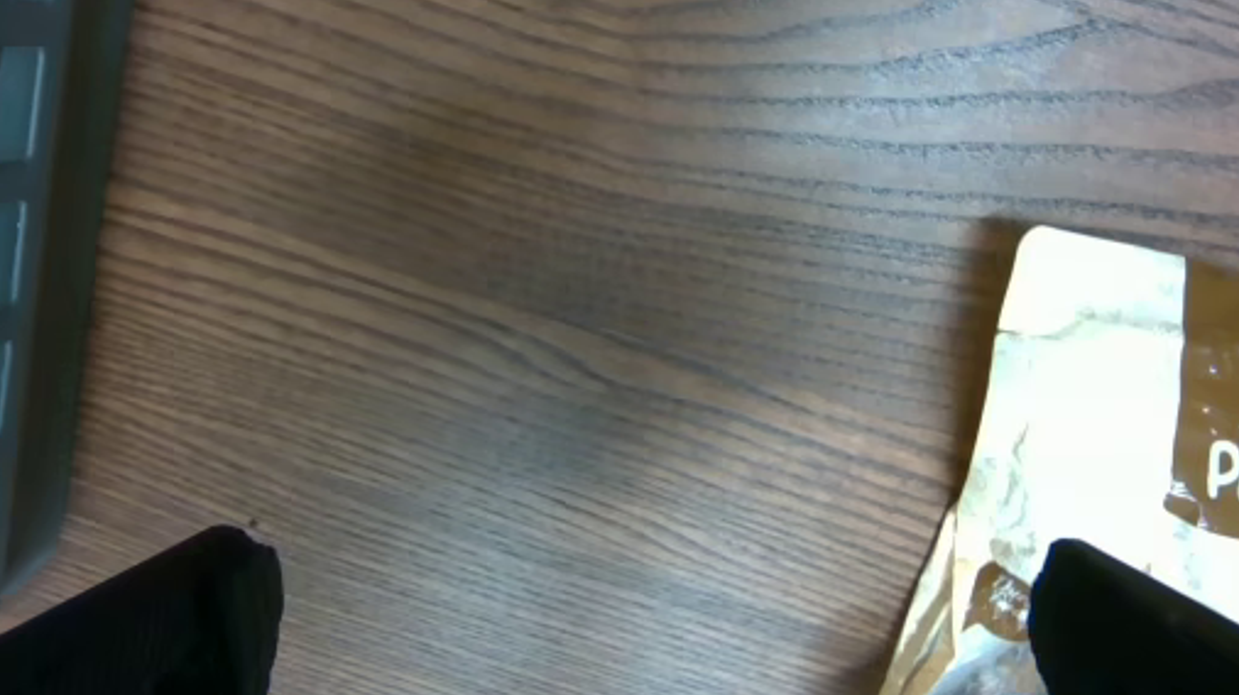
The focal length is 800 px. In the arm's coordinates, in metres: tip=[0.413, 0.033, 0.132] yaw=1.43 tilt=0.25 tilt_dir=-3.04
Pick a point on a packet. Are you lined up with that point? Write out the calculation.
Packet: at (1196, 439)
Spot straight below the gripper: (674, 308)
Offset right in the picture ≈ 0.127 m
Offset up in the picture ≈ -0.020 m
Picture right, in the arm's axes = (cos(yaw), sin(yaw)) = (cos(1.43), sin(1.43)) = (0.140, 0.990)
Picture up, in the arm's axes = (-sin(yaw), cos(yaw)) = (-0.990, 0.140)
Move = offset right · picture right + offset up · picture up = 0.127 · (0.140, 0.990) + (-0.020) · (-0.990, 0.140) = (0.038, 0.123) m
Goal = tip + move = (0.413, 0.033) + (0.038, 0.123) = (0.451, 0.156) m
Distance to move = √(0.038² + 0.123²) = 0.129 m
Lined up (within 0.02 m)? 0.129 ≥ 0.02, so no
